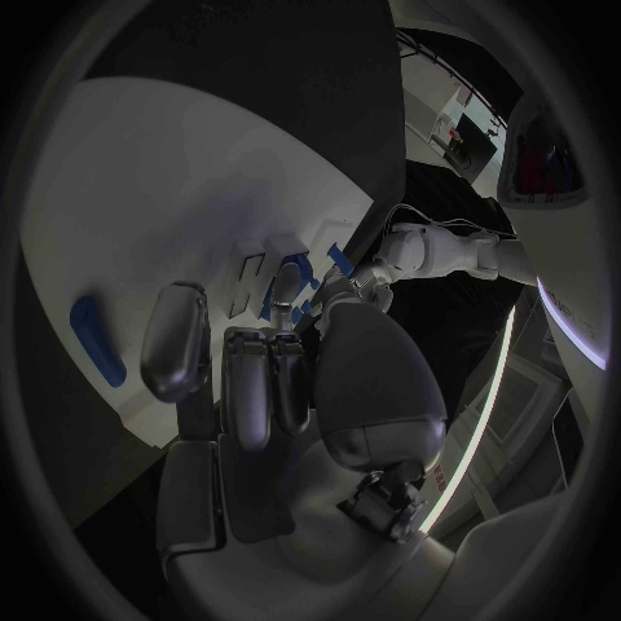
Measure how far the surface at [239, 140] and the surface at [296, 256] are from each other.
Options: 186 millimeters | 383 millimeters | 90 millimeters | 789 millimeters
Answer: 90 millimeters
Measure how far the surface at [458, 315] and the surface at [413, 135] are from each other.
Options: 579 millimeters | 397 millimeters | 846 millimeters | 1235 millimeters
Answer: 1235 millimeters
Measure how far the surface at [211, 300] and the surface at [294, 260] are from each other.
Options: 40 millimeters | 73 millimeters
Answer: 73 millimeters
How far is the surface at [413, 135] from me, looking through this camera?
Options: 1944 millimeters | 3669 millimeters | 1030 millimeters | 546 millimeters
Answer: 1030 millimeters
